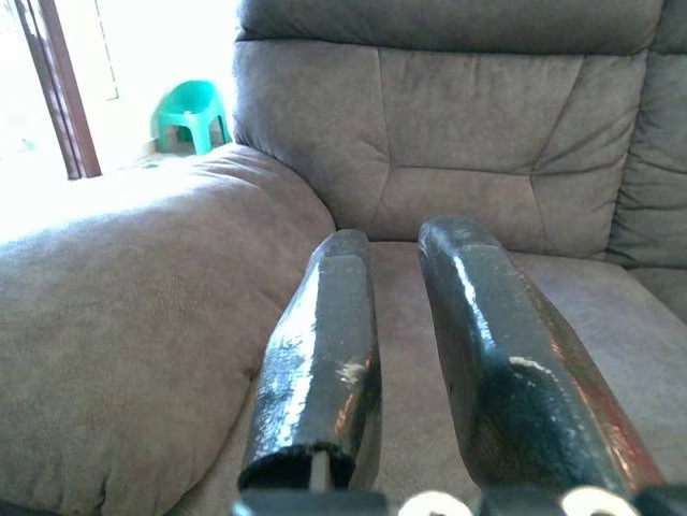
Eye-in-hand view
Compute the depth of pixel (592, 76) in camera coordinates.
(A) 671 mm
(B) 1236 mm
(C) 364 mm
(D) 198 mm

A

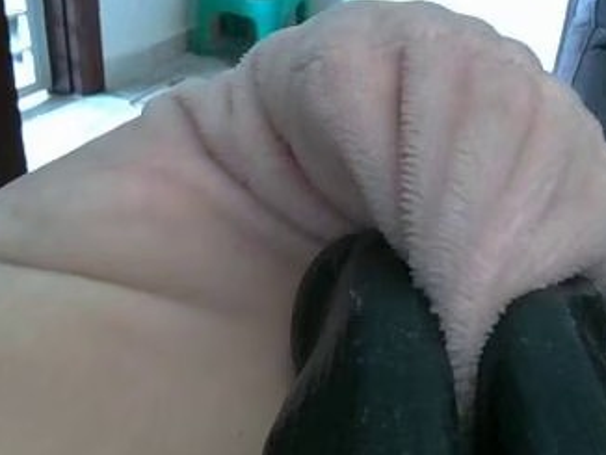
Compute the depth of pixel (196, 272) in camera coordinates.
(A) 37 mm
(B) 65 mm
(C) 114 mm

C

